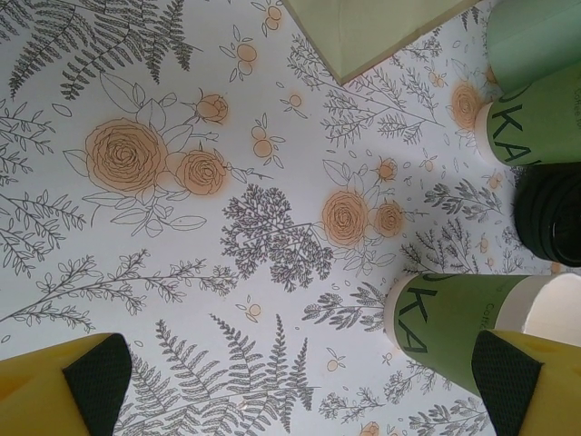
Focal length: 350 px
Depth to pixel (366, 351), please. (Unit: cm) It's 26.2 centimeters away.
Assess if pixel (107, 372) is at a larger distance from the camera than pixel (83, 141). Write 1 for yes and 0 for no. 0
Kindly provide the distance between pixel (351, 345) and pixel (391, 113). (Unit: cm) That's roughly 18.1 centimeters.
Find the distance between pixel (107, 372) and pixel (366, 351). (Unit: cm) Roughly 21.2 centimeters in a straight line.
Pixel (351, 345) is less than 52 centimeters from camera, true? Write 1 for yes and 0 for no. 1
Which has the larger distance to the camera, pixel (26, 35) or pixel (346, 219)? My answer is pixel (346, 219).
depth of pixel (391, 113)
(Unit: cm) Its depth is about 28.1 centimeters.
